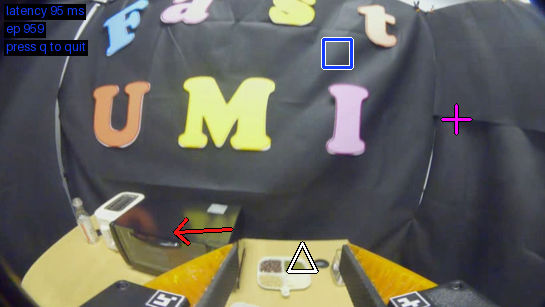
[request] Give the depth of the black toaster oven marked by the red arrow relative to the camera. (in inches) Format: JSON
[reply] {"estimate_in": 17.6}
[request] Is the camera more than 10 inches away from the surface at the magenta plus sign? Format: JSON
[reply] {"estimate": true}
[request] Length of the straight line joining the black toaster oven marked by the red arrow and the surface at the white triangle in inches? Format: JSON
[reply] {"estimate_in": 17.1}
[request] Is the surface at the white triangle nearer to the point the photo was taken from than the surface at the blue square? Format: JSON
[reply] {"estimate": true}
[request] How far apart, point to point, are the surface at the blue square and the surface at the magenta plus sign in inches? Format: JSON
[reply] {"estimate_in": 23.7}
